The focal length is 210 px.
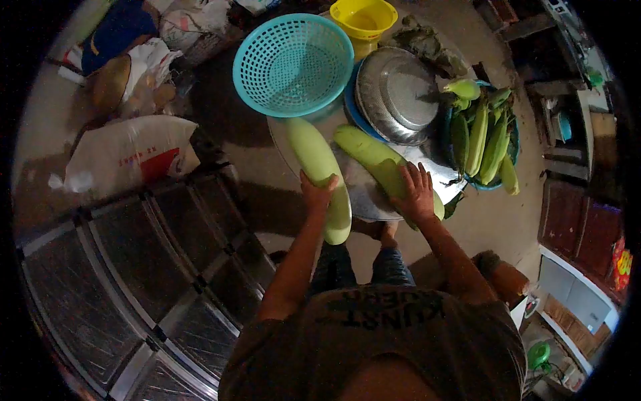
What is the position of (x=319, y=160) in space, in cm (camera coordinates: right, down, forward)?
(-1.5, -10.5, 51.6)

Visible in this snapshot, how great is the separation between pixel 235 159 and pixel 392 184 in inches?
41.47

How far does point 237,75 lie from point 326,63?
10.50 inches

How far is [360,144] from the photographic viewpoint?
0.520 meters

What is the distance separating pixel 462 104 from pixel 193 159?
3.318 feet

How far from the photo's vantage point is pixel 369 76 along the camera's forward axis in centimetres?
42.1

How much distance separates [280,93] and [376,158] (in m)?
0.349

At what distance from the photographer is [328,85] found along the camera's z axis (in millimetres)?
540

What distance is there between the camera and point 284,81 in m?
0.549

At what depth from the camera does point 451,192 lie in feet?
2.076

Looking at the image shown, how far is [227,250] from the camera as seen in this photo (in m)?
0.826

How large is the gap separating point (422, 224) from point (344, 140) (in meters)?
0.292

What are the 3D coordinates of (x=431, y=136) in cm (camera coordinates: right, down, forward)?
(33.2, -20.8, 56.3)

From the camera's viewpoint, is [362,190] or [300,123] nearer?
[300,123]

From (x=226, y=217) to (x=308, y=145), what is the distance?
2.183ft

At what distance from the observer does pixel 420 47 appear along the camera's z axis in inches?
18.39

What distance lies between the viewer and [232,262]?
80.3 cm

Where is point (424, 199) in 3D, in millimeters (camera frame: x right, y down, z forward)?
(244, -7, 472)

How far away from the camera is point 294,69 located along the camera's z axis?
53.7 cm
